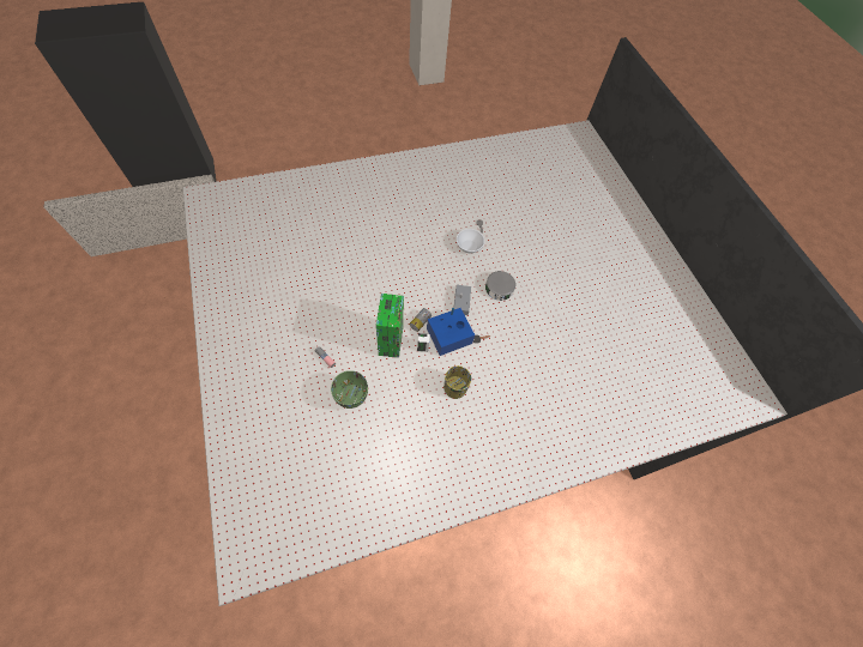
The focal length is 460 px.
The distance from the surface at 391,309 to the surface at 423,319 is 7 in.
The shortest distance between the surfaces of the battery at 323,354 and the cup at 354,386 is 2 in.
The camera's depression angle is 61 degrees.
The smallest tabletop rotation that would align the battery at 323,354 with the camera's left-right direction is 45 degrees.
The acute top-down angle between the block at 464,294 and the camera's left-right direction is 84 degrees.
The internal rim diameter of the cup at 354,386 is 3 in.
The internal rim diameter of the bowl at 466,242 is 3 in.
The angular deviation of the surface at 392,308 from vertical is 90 degrees.
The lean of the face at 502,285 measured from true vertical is 90 degrees.
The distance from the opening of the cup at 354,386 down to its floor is 2 in.
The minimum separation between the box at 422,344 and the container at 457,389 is 4 in.
